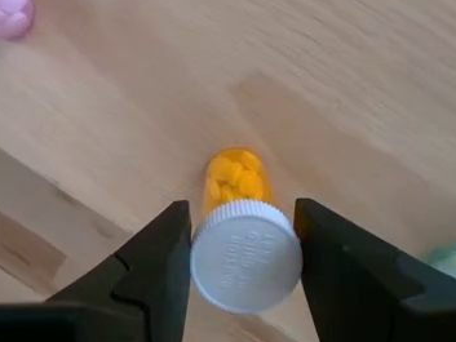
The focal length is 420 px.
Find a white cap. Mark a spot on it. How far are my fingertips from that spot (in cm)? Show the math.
Where the fingertips would meet: at (249, 216), depth ≈ 10.9 cm
White cap: at (244, 245), depth ≈ 9.2 cm
Forward = object depth - fingertip depth = 9.2 - 10.9 = -1.7 cm
Right of the fingertips ≈ -0.3 cm
Down from the fingertips ≈ 0.4 cm
Distance = sqrt(forward^2 + right^2 + down^2) = sqrt((-1.7)^2 + (-0.3)^2 + 0.4^2) = 1.8 cm
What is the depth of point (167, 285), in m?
0.07
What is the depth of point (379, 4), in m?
0.15
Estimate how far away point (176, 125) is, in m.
0.16
